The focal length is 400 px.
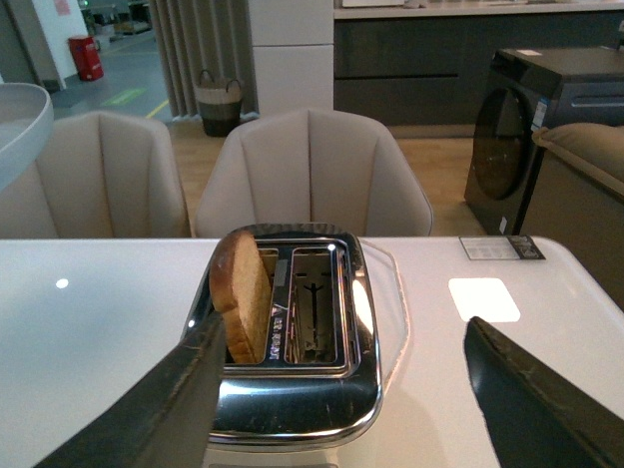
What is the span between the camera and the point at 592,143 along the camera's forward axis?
134.0 cm

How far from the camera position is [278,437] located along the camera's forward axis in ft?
0.790

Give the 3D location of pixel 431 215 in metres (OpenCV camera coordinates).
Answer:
(0.254, -0.040, 0.842)

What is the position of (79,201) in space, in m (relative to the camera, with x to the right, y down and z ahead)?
(-0.562, -0.080, 0.953)

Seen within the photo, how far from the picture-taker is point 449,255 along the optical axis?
71.0 cm

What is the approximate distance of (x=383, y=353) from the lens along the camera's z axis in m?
0.523

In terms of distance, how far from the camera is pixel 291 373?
27.5 cm

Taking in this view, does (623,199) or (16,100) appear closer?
(16,100)

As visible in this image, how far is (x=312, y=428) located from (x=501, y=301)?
1.526ft

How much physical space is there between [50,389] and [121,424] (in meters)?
0.541

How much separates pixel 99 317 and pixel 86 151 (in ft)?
1.681

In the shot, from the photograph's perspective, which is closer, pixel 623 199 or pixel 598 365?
pixel 598 365

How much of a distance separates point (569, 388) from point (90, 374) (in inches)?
22.27

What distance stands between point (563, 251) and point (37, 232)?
3.693 feet

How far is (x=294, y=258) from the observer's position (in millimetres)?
398

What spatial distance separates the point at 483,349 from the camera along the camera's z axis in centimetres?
8.9

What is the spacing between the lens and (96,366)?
51.5cm

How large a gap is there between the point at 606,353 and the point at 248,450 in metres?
0.516

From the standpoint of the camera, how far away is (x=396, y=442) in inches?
16.63

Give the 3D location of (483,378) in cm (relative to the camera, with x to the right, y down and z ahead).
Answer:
(3.9, 3.3, 8.9)

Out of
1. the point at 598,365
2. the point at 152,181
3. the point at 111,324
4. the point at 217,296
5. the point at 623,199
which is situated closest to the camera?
the point at 217,296

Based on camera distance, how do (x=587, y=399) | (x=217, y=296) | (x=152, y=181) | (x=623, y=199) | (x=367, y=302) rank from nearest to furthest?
(x=587, y=399), (x=217, y=296), (x=367, y=302), (x=152, y=181), (x=623, y=199)

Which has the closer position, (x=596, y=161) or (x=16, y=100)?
(x=16, y=100)
